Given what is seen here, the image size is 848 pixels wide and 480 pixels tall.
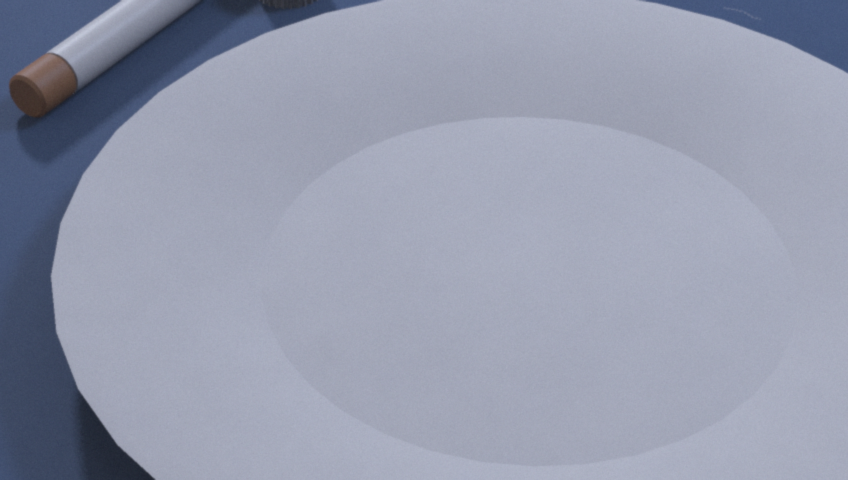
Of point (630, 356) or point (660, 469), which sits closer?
point (660, 469)

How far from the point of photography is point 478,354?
0.40 m

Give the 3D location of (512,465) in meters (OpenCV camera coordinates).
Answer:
(0.020, 0.051, 0.376)

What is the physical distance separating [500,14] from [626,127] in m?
0.06

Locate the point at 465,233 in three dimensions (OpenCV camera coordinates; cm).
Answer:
(1.1, -0.2, 44.0)

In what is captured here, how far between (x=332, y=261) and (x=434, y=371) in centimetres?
4.9

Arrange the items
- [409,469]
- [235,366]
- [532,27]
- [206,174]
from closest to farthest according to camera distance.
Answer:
[409,469]
[235,366]
[206,174]
[532,27]

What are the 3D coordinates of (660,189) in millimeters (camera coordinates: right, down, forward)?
(65, -14, 455)

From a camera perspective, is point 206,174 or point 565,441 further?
point 206,174

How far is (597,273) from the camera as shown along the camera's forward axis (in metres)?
0.43

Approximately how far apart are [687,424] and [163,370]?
0.403 feet

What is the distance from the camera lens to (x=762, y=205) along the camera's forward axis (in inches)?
17.68

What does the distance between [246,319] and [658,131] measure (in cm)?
13.8

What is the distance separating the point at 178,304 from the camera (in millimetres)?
408

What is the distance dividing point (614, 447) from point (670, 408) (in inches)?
0.75

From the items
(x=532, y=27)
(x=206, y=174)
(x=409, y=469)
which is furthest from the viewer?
(x=532, y=27)

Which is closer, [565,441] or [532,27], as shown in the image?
[565,441]

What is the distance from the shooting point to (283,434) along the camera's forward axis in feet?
1.23

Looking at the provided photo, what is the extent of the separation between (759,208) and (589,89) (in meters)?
0.07

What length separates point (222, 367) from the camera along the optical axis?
0.39m

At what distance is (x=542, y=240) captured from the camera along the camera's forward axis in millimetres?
438

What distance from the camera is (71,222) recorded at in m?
0.42

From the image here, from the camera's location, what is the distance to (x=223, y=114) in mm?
467
